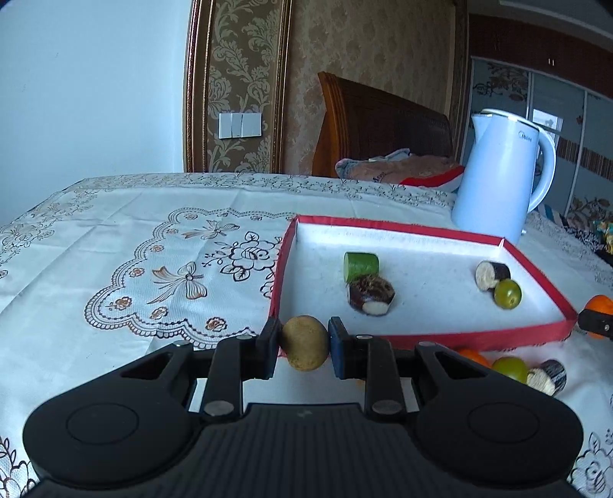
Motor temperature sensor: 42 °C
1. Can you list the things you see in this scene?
I see a patterned tablecloth, a red-rimmed white tray, a light blue jug, several small round and cylindrical objects, a wooden headboard, a wall switch and black gripper fingers.
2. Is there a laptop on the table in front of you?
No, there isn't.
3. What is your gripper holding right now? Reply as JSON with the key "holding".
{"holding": "a round yellowish-brown object"}
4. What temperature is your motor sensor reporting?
My motor temperature sensor reads 42 °C.
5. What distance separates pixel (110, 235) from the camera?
In this image, the depth of pixel (110, 235) is roughly 34.0cm.
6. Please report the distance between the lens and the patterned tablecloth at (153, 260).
The distance from the camera to the patterned tablecloth at (153, 260) comes out to 30.0cm.
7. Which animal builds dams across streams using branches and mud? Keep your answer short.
The beaver.
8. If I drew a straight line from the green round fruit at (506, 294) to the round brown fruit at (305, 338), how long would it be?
The green round fruit at (506, 294) and the round brown fruit at (305, 338) are 24.5cm apart.
